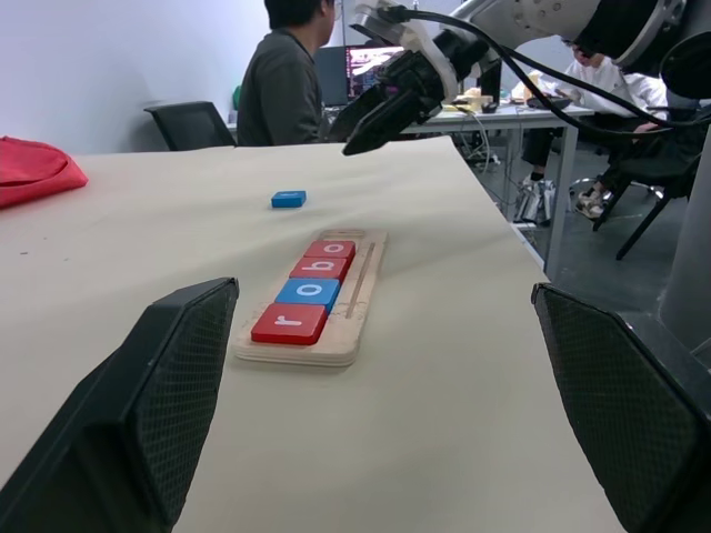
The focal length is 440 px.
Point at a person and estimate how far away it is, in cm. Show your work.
Pixel: (283, 78)
Endpoints: (245, 70), (317, 75)
Apparent span = sqrt((317 - 245)^2 + (75 - 70)^2) = 72 px
True span: about 16.2 cm
Depth = focal length * true span / apparent span = 440 * 16.2 / 72 = 99.0 cm
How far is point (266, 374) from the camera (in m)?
0.19
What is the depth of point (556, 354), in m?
0.09
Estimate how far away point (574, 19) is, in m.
0.29
